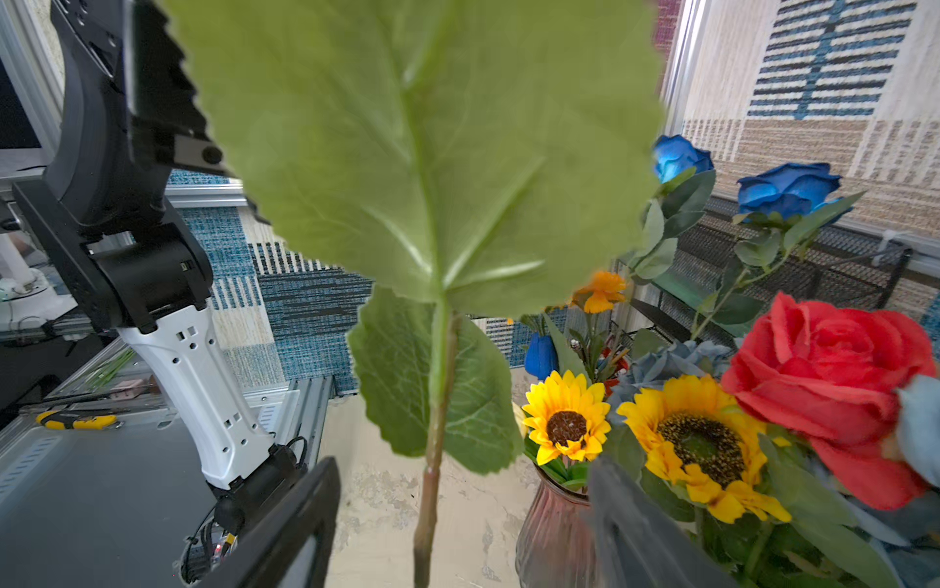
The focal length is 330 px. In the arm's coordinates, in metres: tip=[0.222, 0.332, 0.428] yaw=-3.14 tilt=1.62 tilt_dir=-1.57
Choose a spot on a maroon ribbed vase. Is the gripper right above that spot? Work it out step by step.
Maroon ribbed vase: pixel (552, 534)
Going straight down, the gripper lands: below the image
Offset right in the image ~ 0.099 m
Offset up in the image ~ 0.159 m
Image right, in the arm's axes = (cos(yaw), sin(yaw)) = (cos(-3.14), sin(-3.14)) = (-1.000, -0.002)
Image up, in the arm's axes = (-sin(yaw), cos(yaw)) = (0.002, -1.000)
Move = offset right * image right + offset up * image up = 0.099 * (-1.000, -0.002) + 0.159 * (0.002, -1.000) = (-0.099, -0.159) m
Target = tip + move = (0.222, 0.332) + (-0.099, -0.159) = (0.123, 0.173) m
Distance to move = sqrt((-0.099)**2 + (-0.159)**2) = 0.187 m
Lined up (within 0.02 m)? 0.187 >= 0.02, so no
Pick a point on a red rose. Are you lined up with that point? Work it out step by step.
Red rose: pixel (833, 381)
Going straight down, the gripper lands: below the image
Offset right in the image ~ 0.155 m
Offset up in the image ~ 0.047 m
Image right, in the arm's axes = (cos(yaw), sin(yaw)) = (cos(-3.14), sin(-3.14)) = (-1.000, -0.002)
Image up, in the arm's axes = (-sin(yaw), cos(yaw)) = (0.002, -1.000)
Move = offset right * image right + offset up * image up = 0.155 * (-1.000, -0.002) + 0.047 * (0.002, -1.000) = (-0.155, -0.047) m
Target = tip + move = (0.222, 0.332) + (-0.155, -0.047) = (0.067, 0.285) m
Distance to move = sqrt((-0.155)**2 + (-0.047)**2) = 0.162 m
Lined up (within 0.02 m)? 0.162 >= 0.02, so no
